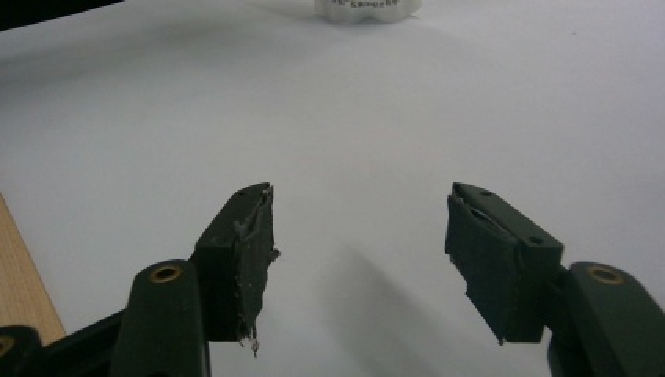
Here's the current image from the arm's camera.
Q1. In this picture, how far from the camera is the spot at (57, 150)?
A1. About 186 mm.

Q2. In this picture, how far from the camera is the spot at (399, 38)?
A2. About 272 mm.

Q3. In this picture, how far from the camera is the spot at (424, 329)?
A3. About 120 mm.

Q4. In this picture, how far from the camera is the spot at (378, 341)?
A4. About 118 mm.

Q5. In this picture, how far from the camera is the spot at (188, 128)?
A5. About 198 mm.

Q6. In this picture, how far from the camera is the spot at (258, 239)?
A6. About 82 mm.

